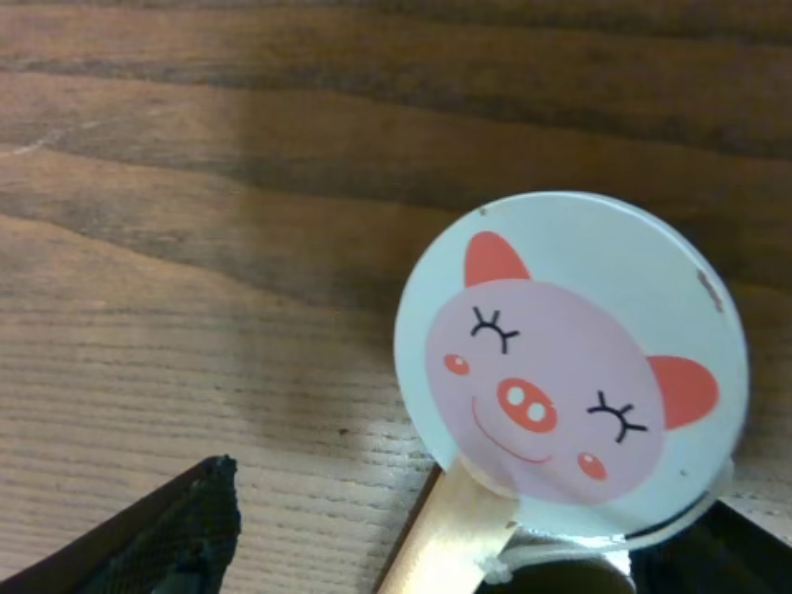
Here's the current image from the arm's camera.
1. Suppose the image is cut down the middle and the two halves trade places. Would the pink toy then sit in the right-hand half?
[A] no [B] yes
A
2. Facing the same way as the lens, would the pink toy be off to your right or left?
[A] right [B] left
A
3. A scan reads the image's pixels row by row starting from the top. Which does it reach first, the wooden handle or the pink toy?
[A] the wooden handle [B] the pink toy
B
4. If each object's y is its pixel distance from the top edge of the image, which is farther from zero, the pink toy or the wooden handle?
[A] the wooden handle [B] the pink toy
A
